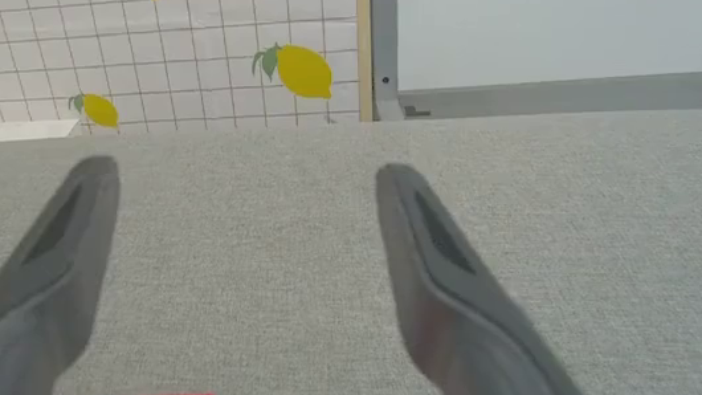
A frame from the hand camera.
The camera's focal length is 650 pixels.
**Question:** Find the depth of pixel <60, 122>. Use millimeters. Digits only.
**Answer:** 996

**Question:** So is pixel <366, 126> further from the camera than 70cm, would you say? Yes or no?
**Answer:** No

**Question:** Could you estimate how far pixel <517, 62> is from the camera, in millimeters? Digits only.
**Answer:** 1177

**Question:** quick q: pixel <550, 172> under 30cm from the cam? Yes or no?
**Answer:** No

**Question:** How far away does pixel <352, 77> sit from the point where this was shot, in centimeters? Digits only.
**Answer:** 98.0

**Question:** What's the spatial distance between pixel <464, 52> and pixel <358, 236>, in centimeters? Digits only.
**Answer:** 86.2

